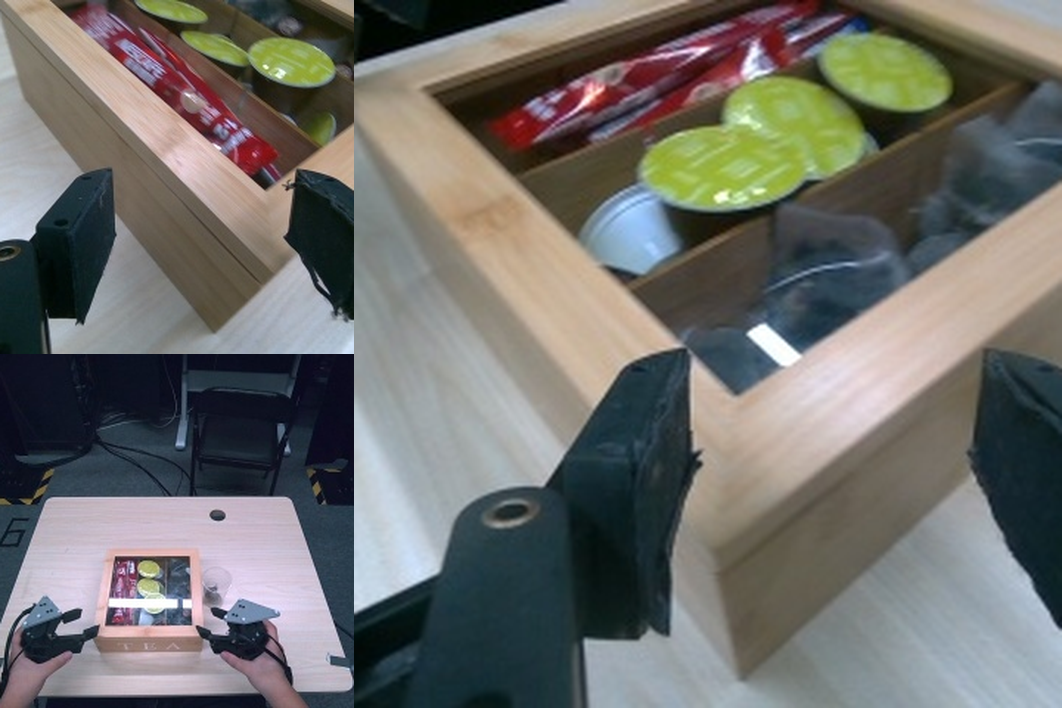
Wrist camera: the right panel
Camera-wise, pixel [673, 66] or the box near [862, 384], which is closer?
box near [862, 384]
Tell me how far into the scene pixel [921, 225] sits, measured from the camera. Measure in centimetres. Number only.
23.1
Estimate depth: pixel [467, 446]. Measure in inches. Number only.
9.5
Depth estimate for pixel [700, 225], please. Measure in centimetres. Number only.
19.6
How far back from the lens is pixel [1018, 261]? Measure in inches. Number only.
6.0
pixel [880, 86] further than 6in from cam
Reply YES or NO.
YES
